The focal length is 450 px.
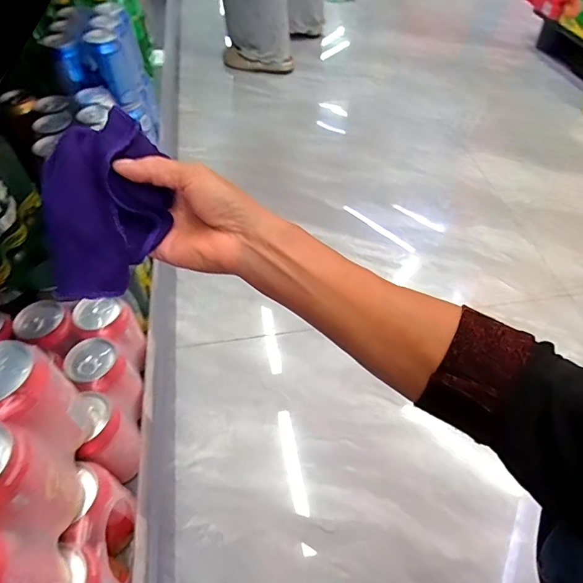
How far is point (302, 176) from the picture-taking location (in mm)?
1063

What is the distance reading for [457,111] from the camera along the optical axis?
4.295 ft

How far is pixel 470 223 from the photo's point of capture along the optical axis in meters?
0.97

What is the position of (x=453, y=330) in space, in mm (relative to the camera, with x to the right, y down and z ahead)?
(109, 26, 300)

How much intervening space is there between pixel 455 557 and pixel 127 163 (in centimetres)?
59.8

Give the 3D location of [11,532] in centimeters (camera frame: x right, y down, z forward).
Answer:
(-18.3, 15.8, 29.2)

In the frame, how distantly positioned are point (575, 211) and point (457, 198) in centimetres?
25.5

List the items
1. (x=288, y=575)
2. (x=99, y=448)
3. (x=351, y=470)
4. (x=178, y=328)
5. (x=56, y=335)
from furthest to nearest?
(x=178, y=328), (x=351, y=470), (x=288, y=575), (x=56, y=335), (x=99, y=448)

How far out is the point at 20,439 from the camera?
0.31 m

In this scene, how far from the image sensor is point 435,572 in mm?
561

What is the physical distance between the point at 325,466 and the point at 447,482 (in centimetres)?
17.2

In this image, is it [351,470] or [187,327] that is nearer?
[351,470]

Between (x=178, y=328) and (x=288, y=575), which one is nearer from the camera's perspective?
(x=288, y=575)

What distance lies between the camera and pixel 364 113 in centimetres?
126.0

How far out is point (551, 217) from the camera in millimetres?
981

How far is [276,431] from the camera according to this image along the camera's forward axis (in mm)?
675

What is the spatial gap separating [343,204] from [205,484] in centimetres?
65.5

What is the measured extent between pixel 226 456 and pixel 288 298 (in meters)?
0.41

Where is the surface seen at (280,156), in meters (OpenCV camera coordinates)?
(-0.028, -0.332, 1.095)

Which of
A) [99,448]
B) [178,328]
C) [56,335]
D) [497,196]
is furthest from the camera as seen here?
[497,196]

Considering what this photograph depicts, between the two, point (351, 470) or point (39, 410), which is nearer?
point (39, 410)

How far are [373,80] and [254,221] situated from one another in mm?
1286

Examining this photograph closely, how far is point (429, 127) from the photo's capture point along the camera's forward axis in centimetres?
121.5
